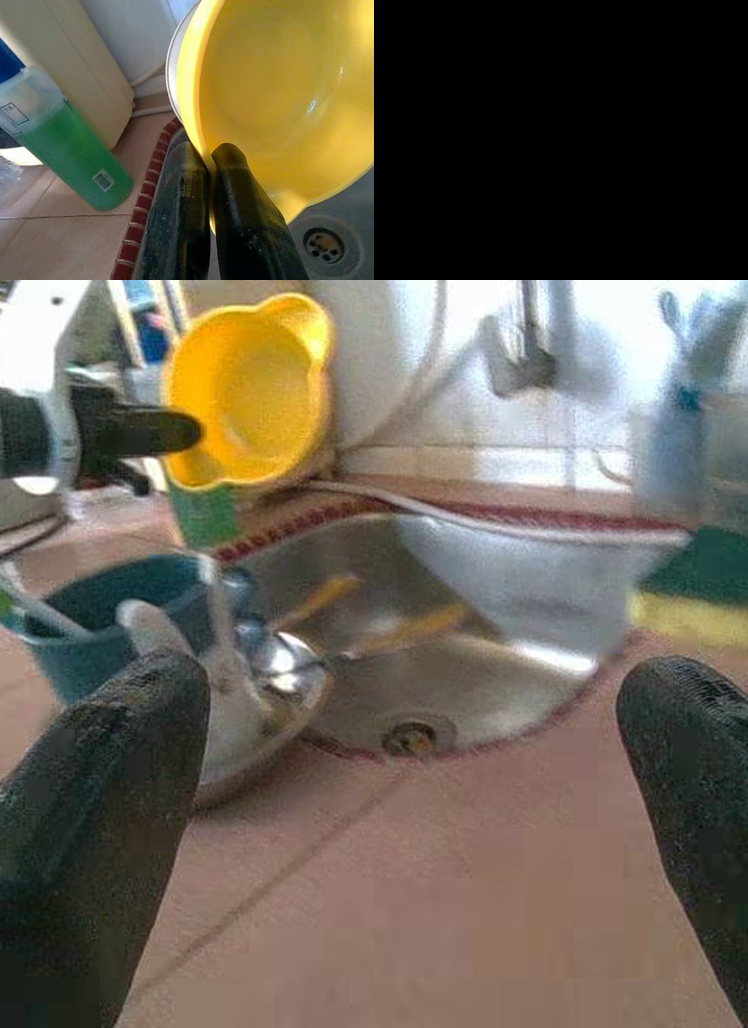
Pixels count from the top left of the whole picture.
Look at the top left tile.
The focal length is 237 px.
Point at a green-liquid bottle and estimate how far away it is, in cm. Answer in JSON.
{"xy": [64, 146], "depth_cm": 22.7}
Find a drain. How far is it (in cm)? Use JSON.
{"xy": [321, 245], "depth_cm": 32.4}
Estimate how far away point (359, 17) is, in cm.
11.2
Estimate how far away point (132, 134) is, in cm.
38.8
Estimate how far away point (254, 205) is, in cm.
6.1
